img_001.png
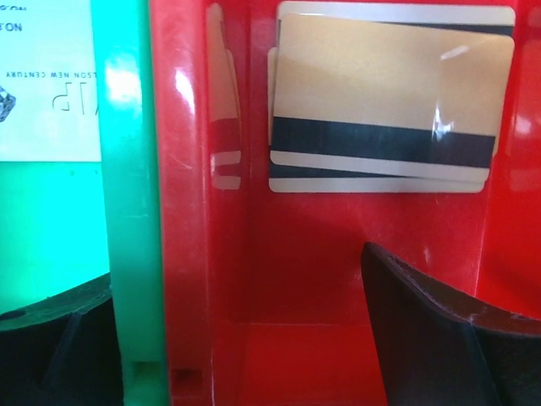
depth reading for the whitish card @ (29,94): 13.9 centimetres.
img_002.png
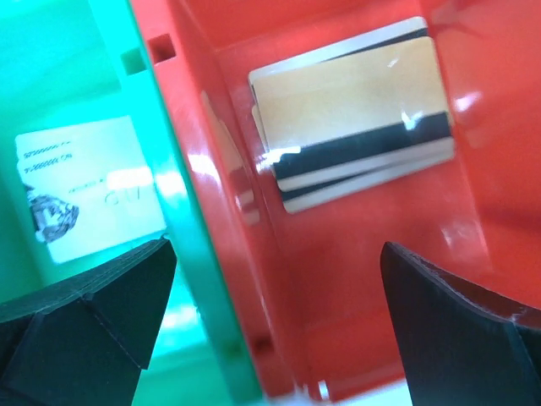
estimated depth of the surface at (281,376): 11.1 centimetres.
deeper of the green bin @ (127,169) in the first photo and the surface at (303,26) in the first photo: The surface at (303,26) in the first photo.
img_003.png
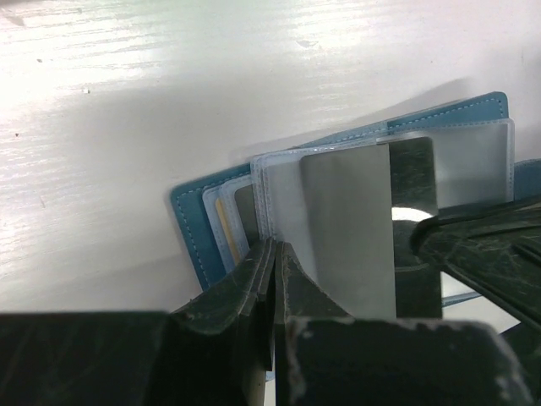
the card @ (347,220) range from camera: 15.8 centimetres.
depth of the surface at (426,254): 15.7 centimetres.
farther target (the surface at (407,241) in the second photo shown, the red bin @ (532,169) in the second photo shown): The surface at (407,241) in the second photo shown.
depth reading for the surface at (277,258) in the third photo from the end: 14.7 centimetres.
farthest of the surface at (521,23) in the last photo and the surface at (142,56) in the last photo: The surface at (521,23) in the last photo.
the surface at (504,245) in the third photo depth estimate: 14.0 centimetres.
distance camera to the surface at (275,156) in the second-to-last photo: 17.6 centimetres.
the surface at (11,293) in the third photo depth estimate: 13.0 centimetres.
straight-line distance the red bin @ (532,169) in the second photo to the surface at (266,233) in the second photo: 10.9 centimetres.
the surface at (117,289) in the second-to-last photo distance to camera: 10.4 centimetres.
